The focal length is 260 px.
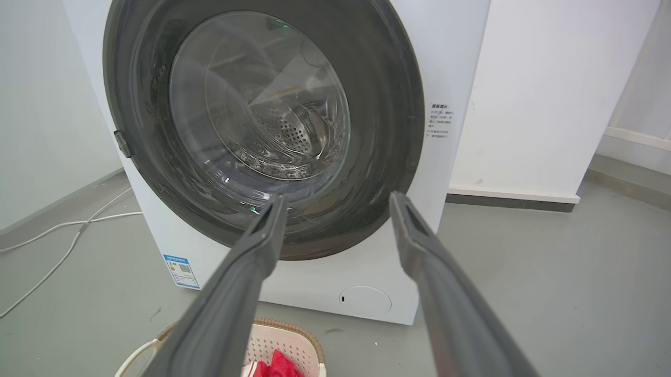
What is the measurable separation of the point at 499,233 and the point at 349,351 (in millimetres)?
664

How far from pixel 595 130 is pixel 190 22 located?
1.18 m

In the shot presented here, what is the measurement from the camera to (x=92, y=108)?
43.02 inches

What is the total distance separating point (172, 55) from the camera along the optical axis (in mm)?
389

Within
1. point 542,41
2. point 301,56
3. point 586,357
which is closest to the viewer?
point 301,56

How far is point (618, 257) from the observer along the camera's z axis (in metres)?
0.77

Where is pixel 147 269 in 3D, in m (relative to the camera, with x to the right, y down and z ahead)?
(-0.582, 0.265, 0.801)

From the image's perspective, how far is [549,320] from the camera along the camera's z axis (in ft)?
2.00

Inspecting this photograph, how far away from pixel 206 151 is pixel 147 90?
0.431ft

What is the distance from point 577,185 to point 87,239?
6.020ft

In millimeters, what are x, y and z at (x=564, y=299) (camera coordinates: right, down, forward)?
(604, 303, 659)

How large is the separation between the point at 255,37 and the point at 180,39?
0.359 ft

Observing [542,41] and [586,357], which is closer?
[586,357]

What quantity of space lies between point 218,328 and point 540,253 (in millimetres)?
1021

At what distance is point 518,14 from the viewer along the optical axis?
0.73 metres

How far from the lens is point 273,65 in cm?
40.3

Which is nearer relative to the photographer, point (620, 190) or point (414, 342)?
point (414, 342)

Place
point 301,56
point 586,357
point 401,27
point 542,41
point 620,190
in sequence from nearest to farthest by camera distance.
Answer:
point 401,27
point 301,56
point 586,357
point 542,41
point 620,190

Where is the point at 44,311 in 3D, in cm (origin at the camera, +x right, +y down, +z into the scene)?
(-79.3, 34.9, 66.8)

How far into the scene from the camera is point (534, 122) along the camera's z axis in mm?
869

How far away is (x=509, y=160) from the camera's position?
37.62 inches

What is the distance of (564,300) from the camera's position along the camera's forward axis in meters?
0.66

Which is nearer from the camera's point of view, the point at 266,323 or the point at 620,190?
the point at 266,323
